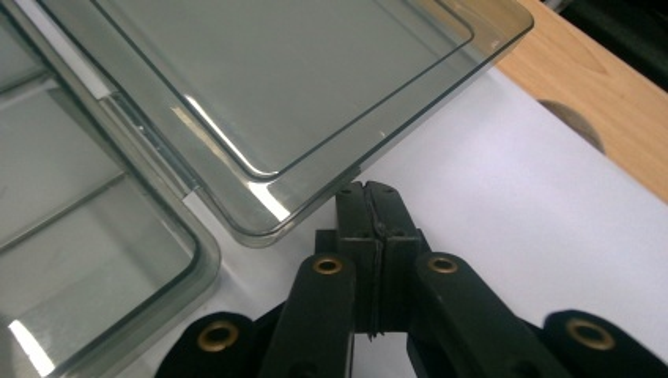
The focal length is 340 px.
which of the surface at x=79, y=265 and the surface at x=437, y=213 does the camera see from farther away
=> The surface at x=437, y=213.
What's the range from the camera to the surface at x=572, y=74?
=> 7.5 inches.
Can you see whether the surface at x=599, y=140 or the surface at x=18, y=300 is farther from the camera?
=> The surface at x=599, y=140.
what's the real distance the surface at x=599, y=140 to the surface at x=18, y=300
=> 9.5 inches.
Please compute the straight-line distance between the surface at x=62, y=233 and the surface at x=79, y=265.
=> 0.4 inches.
